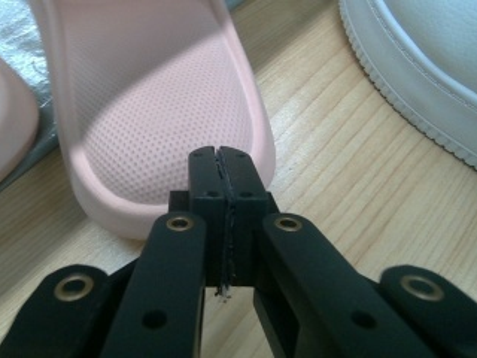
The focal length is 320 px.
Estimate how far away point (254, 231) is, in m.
0.08
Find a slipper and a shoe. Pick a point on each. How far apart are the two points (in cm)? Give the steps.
Slipper: pixel (157, 97), depth ≈ 11.9 cm
Shoe: pixel (431, 45), depth ≈ 14.5 cm
Offset in the image plane ≈ 12.5 cm
Depth offset = 14.5 - 11.9 = 2.6 cm
Total distance = √(offset in the image plane² + depth offset²) = √(12.5² + 2.6²) = 12.8 cm
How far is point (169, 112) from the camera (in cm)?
11.6
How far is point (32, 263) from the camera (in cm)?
14.3
